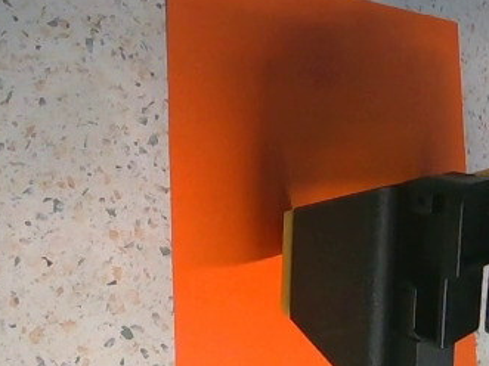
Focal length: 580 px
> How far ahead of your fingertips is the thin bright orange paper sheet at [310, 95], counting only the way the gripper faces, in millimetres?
144 millimetres
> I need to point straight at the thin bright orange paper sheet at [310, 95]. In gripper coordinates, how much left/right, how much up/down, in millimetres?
right by 25 millimetres, down by 29 millimetres
